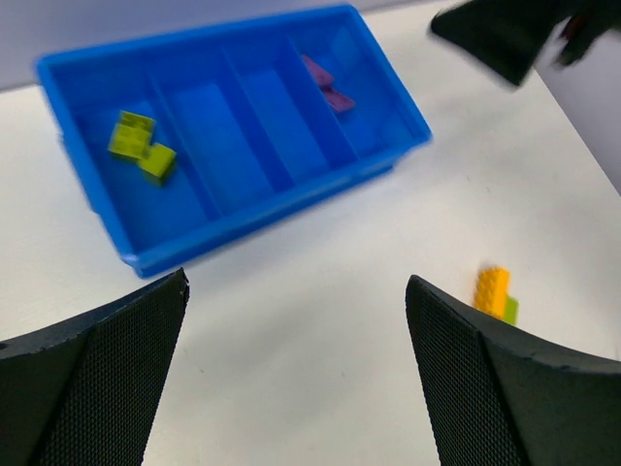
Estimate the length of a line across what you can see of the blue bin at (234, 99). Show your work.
True size ≈ 20.5 cm
Edges: (199, 29), (282, 217)
Apparent size = √((282 − 199)² + (217 − 29)²) = 206 px
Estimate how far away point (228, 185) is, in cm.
42.0
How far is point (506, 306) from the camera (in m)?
0.46
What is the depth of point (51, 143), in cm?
37.8
